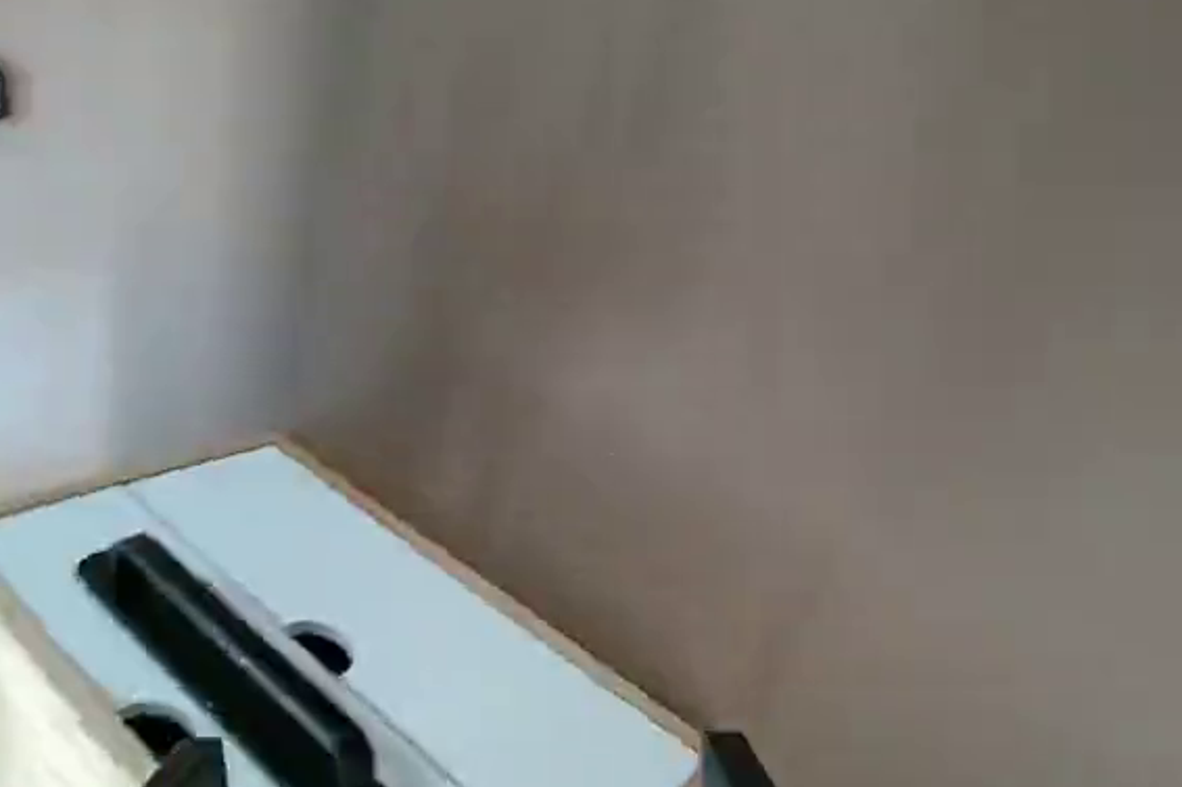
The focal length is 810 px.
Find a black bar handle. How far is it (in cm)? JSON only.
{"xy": [278, 714], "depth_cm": 31.2}
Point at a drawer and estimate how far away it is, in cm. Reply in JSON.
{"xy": [535, 767], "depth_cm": 33.5}
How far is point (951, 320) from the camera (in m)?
0.282
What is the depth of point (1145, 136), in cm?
23.9
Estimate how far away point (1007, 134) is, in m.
0.260
